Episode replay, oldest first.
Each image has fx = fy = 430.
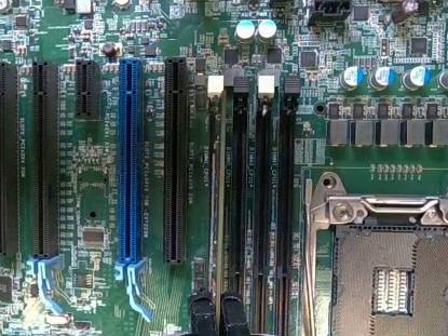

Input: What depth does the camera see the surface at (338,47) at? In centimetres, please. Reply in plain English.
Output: About 19.3 centimeters from the camera.
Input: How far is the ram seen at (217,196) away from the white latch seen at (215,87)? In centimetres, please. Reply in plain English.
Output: approx 4.7 centimeters
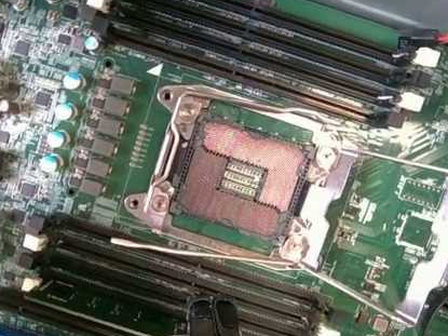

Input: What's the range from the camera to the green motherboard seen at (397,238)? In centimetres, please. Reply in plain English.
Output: 22.0 centimeters from the camera.
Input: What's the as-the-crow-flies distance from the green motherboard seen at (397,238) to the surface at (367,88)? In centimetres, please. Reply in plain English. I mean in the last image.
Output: Roughly 7.6 centimeters.
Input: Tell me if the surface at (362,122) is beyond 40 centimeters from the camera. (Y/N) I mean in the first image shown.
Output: N
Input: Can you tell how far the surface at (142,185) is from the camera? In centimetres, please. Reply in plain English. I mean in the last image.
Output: It's roughly 21.1 centimeters from the lens.
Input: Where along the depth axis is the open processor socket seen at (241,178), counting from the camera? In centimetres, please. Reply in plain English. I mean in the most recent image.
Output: Depth: 21.2 centimeters.
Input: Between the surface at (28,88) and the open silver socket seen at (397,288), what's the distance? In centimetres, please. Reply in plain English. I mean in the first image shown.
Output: Somewhere around 19.1 centimeters.
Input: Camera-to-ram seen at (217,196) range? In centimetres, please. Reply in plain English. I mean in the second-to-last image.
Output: Around 18.9 centimeters.
